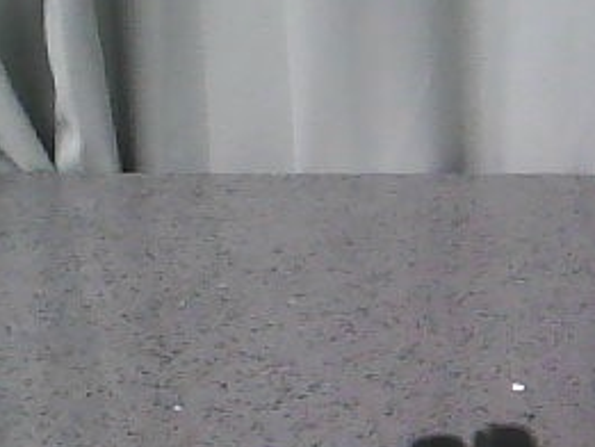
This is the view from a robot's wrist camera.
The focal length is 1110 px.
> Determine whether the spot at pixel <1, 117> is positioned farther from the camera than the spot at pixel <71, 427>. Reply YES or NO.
YES
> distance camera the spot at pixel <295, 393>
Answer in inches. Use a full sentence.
Measured from the camera, the spot at pixel <295, 393> is 20.5 inches away.
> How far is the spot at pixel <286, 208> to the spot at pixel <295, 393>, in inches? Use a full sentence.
The segment joining the spot at pixel <286, 208> and the spot at pixel <295, 393> has a length of 7.6 inches.
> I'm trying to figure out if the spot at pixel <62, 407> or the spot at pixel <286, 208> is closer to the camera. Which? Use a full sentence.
Looking at the spot at pixel <62, 407> and the spot at pixel <286, 208>, the camera sits closer to the spot at pixel <62, 407>.
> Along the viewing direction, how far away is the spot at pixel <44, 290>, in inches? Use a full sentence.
From the viewpoint of this photo, the spot at pixel <44, 290> is 24.4 inches away.
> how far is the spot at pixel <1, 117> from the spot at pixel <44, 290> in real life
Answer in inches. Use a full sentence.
Taking depth into account, the spot at pixel <44, 290> and the spot at pixel <1, 117> are 6.5 inches apart.
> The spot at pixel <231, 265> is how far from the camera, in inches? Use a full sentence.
The distance between the lens and the spot at pixel <231, 265> is 24.8 inches.
